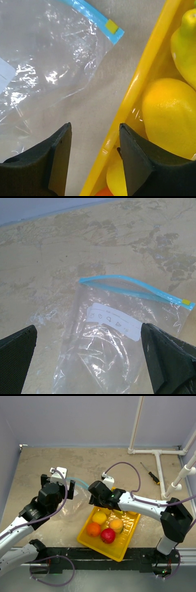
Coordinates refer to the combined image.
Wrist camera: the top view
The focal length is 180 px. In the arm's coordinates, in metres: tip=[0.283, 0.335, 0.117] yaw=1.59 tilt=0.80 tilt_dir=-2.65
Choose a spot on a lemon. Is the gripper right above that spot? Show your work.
Lemon: at (174, 118)
Where the gripper would land: (111, 121)
Error right in the image ≈ 0.060 m
Error up in the image ≈ 0.008 m
Image right, in the arm's axes = (cos(yaw), sin(yaw)) = (cos(1.59), sin(1.59)) = (-0.019, 1.000)
Image up, in the arm's axes = (-sin(yaw), cos(yaw)) = (-1.000, -0.019)
Move = error right × image right + error up × image up = 0.060 × (-0.019, 1.000) + 0.008 × (-1.000, -0.019) = (-0.009, 0.060) m
New position = tip + move = (0.283, 0.335) + (-0.009, 0.060) = (0.274, 0.395) m
Distance to move = √((-0.009)² + 0.060²) = 0.061 m
Lined up (within 0.02 m)? 0.061 ≥ 0.02, so no
